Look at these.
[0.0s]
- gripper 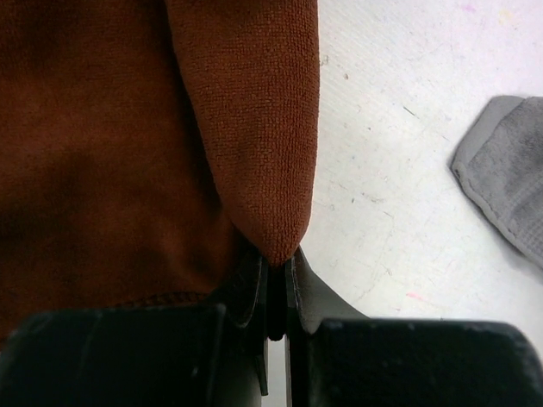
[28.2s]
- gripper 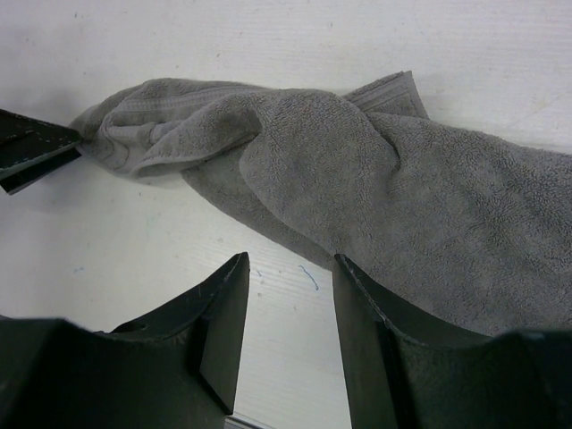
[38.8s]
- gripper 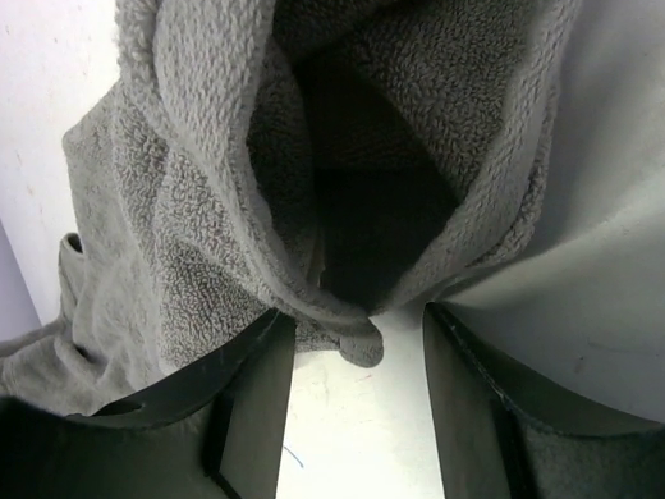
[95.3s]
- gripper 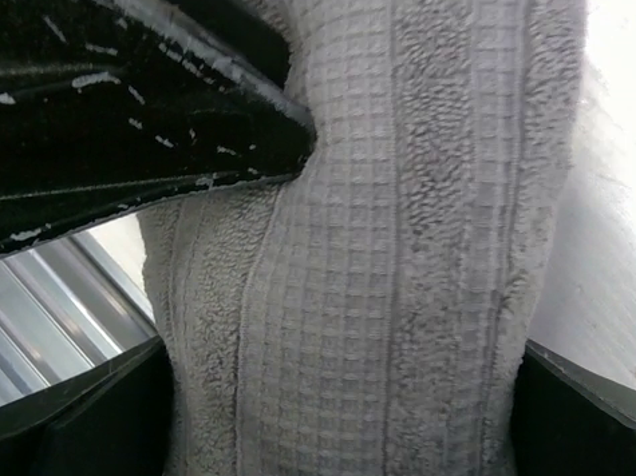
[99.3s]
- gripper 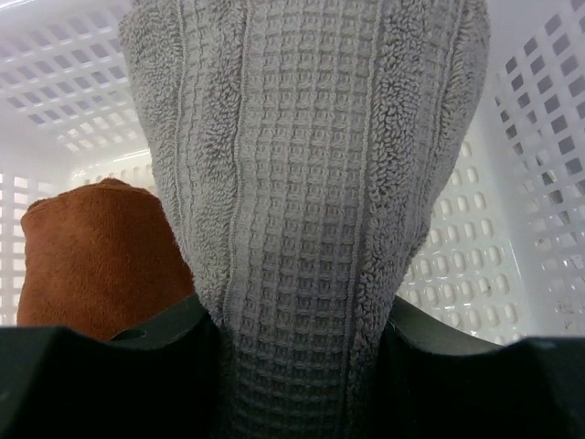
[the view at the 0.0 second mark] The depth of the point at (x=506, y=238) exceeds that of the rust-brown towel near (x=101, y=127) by 107 millimetres.
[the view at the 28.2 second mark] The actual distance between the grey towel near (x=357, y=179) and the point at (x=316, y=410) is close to 189 millimetres.
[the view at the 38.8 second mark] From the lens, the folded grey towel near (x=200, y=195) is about 121 millimetres away.
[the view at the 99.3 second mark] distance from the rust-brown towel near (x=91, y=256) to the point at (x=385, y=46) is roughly 151 millimetres
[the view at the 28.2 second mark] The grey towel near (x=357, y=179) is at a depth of 225 millimetres.
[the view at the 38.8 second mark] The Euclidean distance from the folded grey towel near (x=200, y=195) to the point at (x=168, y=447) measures 76 millimetres.
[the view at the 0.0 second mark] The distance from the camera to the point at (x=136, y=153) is 145 millimetres.
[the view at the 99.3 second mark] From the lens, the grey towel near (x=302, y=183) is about 77 millimetres away.
